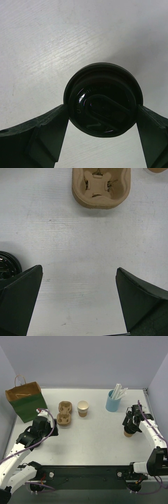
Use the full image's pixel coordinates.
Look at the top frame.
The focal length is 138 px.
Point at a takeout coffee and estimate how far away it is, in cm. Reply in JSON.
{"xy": [102, 91], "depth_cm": 13.8}
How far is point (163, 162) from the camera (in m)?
0.08
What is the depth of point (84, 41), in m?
0.23
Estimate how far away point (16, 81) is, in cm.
24.8
